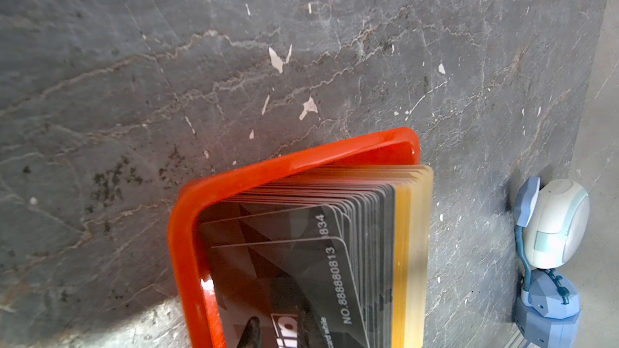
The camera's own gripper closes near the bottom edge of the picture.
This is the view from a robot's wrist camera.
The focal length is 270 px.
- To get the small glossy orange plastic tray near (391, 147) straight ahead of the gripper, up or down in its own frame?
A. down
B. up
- B
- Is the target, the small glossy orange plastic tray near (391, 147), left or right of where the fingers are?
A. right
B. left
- A
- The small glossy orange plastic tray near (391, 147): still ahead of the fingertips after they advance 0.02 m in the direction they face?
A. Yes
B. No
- A
